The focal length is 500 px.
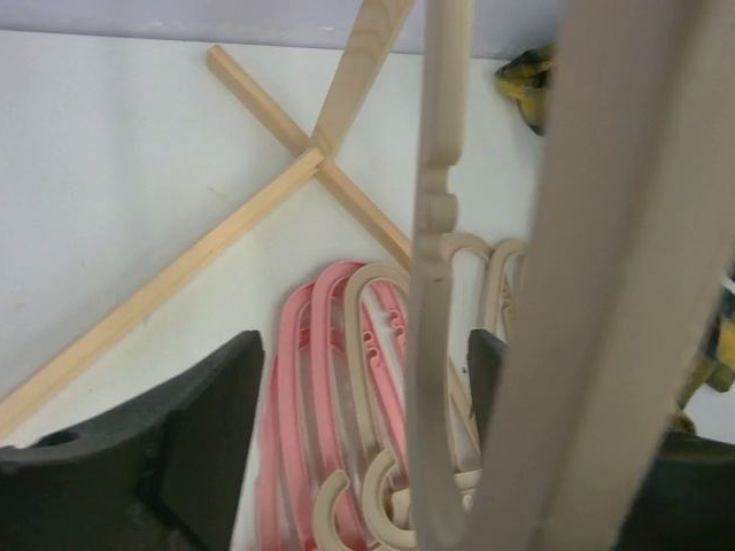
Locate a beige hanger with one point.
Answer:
(435, 230)

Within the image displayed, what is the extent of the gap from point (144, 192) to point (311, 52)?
0.212 metres

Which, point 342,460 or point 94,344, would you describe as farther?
point 342,460

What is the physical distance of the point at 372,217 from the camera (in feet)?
1.446

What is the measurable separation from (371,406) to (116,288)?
0.725 ft

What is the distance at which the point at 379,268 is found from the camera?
0.440m

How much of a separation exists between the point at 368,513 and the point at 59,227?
323 mm

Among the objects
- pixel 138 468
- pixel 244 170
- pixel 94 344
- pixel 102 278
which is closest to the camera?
pixel 138 468

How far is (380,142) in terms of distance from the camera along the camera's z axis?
1.581 feet

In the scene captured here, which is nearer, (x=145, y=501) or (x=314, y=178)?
(x=145, y=501)

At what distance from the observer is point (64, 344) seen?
0.368 meters

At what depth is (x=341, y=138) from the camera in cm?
39.7

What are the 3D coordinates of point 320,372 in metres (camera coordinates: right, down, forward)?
(-0.037, 0.078, 0.401)

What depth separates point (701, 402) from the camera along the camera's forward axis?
1.693 ft

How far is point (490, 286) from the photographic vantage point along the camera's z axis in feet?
1.540

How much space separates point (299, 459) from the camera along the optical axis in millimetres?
381

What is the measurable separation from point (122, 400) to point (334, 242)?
21.1 cm

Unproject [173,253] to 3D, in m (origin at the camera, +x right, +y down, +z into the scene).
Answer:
(-0.157, -0.018, 0.404)
